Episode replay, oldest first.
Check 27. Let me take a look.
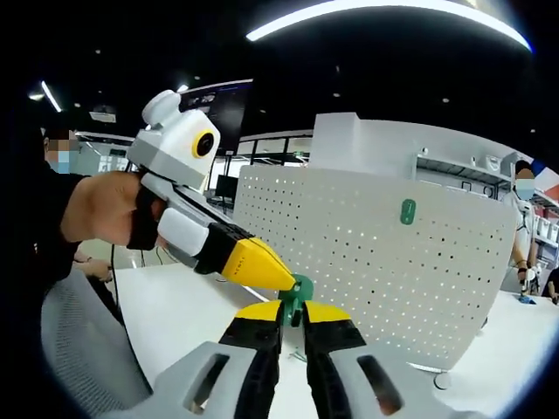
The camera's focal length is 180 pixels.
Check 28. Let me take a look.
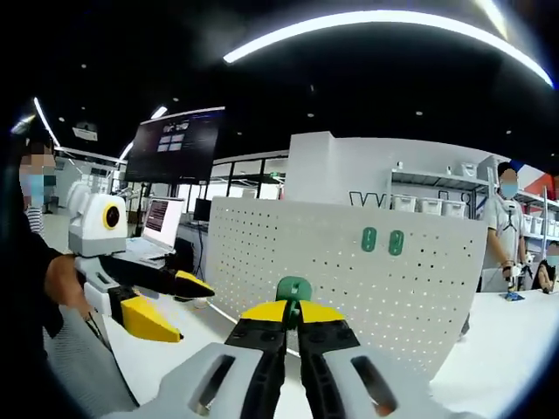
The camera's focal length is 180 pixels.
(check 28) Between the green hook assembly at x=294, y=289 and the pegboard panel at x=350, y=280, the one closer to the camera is the green hook assembly.
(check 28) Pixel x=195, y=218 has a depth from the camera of 8.8 feet.
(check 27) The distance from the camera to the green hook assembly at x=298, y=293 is 0.4 feet.
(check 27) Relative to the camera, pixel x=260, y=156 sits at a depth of 15.7 feet.
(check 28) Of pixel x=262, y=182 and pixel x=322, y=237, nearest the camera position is pixel x=322, y=237.
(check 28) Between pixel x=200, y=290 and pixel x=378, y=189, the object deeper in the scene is pixel x=378, y=189.
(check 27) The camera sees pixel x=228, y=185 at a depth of 9.1 feet.
